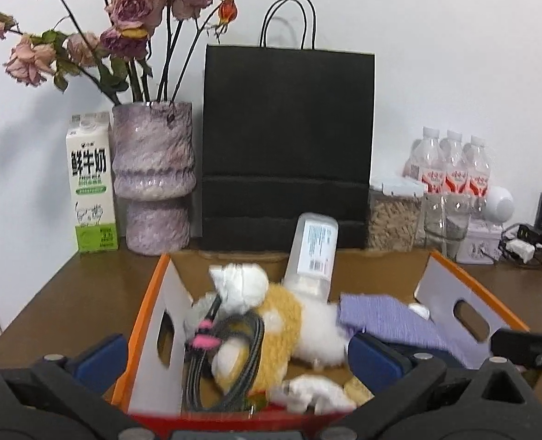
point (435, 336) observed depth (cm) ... 27.4
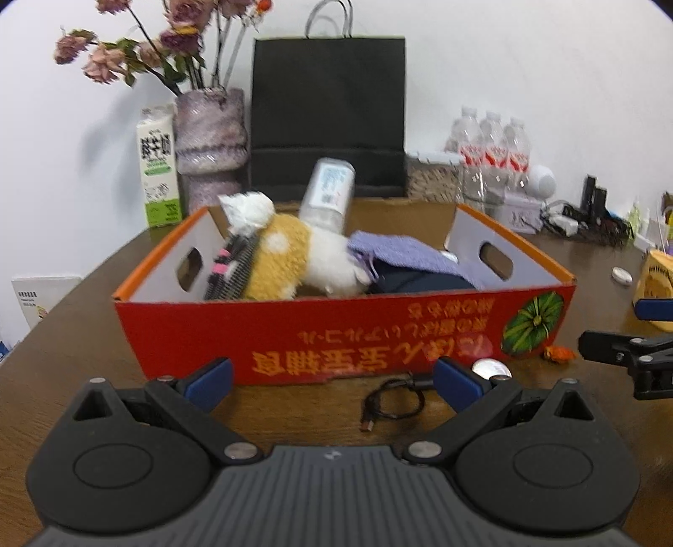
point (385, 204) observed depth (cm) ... 37.5
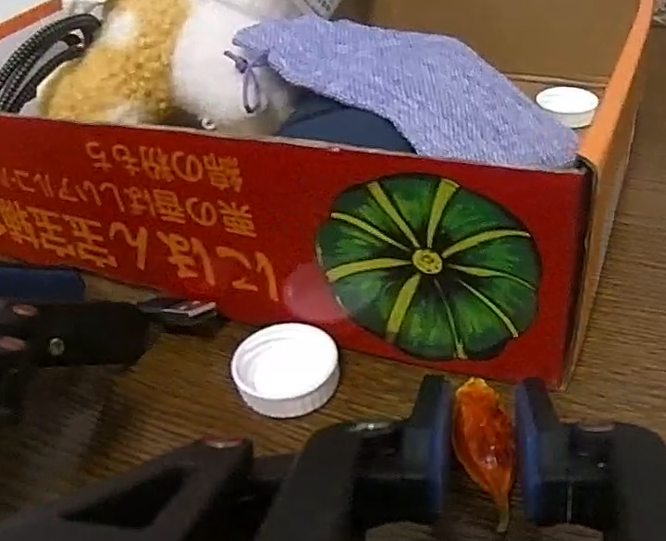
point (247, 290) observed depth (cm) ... 20.8
